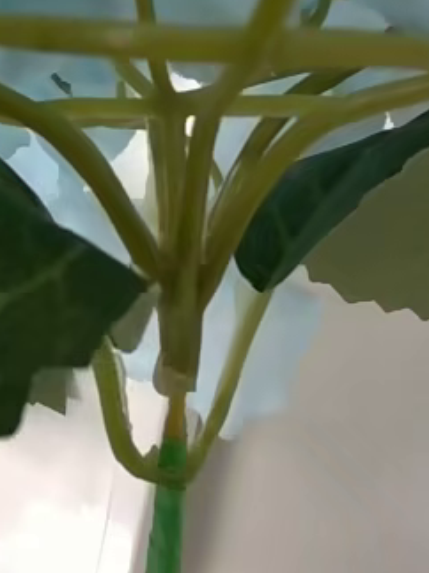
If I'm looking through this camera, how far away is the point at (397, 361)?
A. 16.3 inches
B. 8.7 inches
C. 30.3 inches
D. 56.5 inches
B.
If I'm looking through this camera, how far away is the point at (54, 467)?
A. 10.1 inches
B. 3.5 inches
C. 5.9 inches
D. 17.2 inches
A.
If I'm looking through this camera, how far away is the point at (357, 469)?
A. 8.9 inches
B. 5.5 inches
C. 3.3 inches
A.
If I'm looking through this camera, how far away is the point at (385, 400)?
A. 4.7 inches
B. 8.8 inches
B.
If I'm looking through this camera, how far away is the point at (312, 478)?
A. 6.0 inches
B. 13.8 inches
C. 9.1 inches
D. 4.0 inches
C.
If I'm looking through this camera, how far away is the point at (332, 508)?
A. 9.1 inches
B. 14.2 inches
A.
